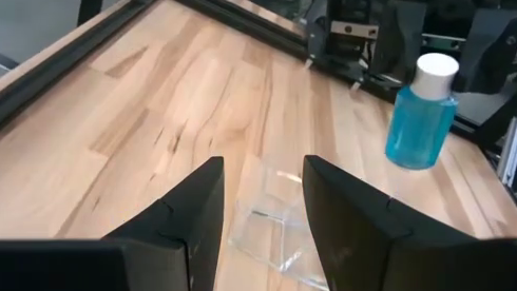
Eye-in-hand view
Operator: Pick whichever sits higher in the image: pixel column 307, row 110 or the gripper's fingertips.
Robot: Pixel column 307, row 110
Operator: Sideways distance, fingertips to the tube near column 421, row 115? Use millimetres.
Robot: 106 mm to the right
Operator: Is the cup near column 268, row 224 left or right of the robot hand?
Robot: Right
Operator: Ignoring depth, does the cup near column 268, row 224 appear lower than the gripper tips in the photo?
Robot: Yes
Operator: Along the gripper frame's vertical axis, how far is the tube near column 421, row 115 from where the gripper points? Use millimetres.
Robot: 21 mm down
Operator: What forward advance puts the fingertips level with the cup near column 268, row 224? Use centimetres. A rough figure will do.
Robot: 19 cm
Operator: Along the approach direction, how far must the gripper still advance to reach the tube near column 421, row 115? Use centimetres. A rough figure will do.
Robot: 10 cm
